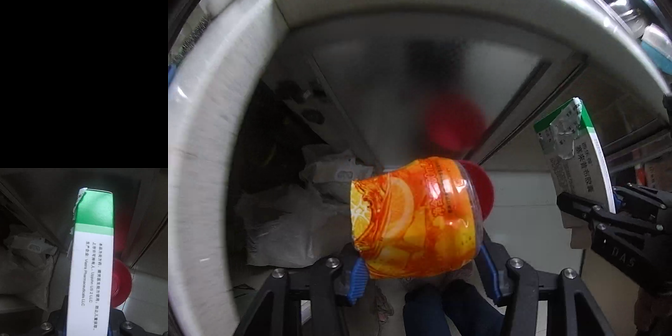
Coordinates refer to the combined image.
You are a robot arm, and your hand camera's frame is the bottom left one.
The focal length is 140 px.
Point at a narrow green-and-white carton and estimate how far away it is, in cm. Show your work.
Position in the image: (91, 281)
Edge pixels: (70, 274), (112, 277)
Span in pixels = √((112 - 70)² + (277 - 274)²) = 42 px
Actual span ≈ 2.4 cm
Distance from the camera = focal length · actual span / span in pixels = 140 · 2.4 / 42 = 8.0 cm
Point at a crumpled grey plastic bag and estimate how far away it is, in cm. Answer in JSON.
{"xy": [25, 265], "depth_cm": 63.8}
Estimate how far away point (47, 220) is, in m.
0.445
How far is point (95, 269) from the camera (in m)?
0.079
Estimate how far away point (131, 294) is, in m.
0.752
